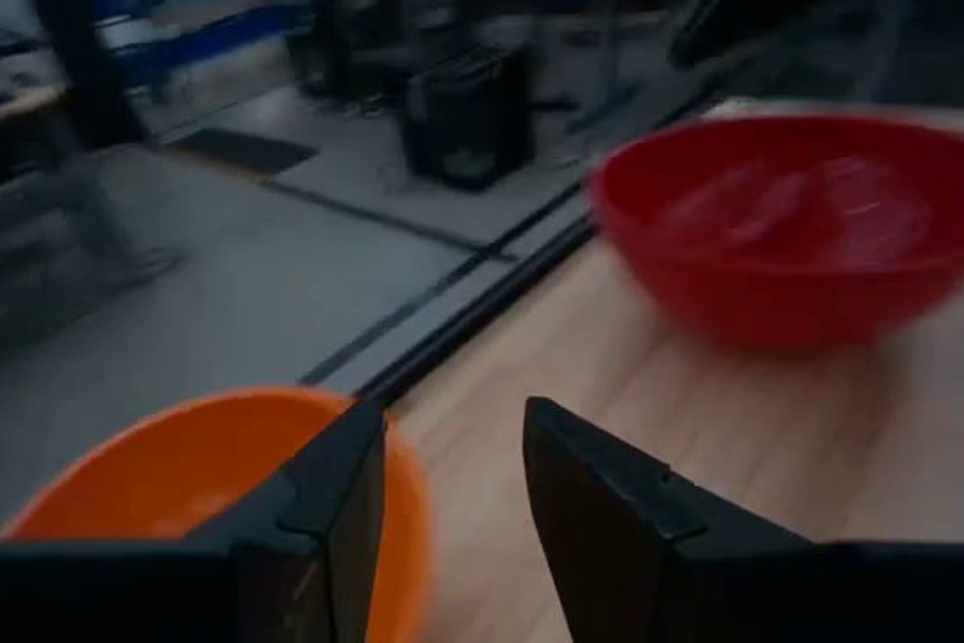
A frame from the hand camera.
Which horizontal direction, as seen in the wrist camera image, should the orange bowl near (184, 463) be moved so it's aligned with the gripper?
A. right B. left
A
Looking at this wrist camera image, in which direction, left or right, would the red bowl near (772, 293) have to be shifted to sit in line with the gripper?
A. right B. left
B
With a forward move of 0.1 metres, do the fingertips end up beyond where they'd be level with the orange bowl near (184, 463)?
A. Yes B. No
B
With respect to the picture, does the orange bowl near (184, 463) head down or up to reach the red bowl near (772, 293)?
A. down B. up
B
